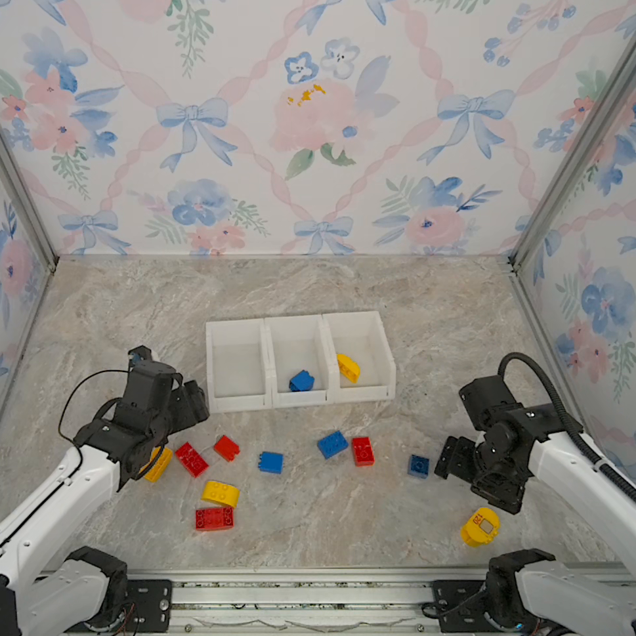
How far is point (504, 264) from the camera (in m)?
1.258
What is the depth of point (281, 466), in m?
0.909
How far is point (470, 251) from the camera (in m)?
1.265
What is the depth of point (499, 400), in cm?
67.4
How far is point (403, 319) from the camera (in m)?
1.116
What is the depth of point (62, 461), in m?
0.557
